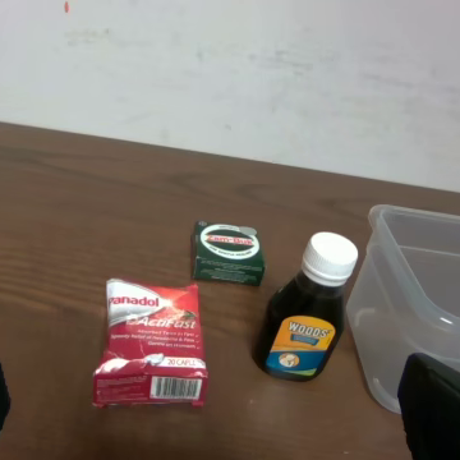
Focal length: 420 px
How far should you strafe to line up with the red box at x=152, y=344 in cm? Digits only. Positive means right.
-2.5
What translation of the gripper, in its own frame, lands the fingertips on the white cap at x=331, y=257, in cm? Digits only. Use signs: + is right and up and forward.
[+8.0, -4.7, +13.7]
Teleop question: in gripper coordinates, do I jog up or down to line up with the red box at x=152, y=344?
down
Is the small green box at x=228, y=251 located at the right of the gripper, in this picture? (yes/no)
Yes
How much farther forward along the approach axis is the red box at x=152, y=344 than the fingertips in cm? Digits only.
13.1
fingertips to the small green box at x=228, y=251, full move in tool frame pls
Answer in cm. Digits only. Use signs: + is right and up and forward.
[+3.1, -10.9, +25.7]
